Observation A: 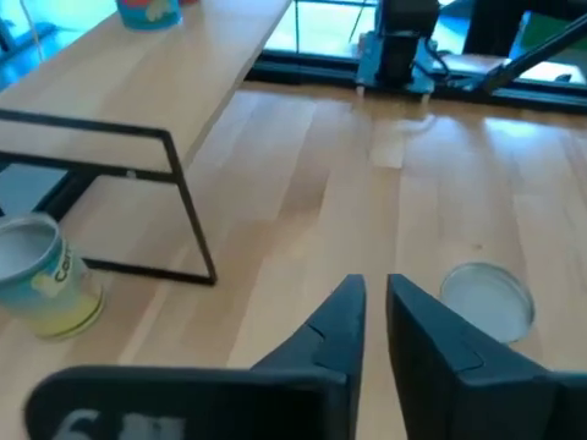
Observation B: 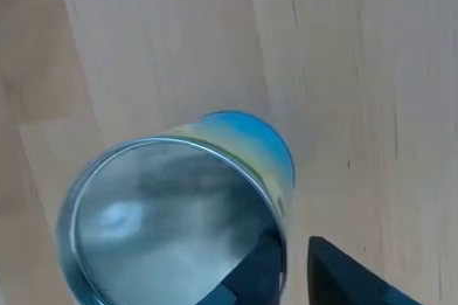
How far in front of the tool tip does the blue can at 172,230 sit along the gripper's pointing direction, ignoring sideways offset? roughly 1.5 centimetres
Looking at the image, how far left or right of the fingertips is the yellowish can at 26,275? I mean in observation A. left by 24.1 centimetres
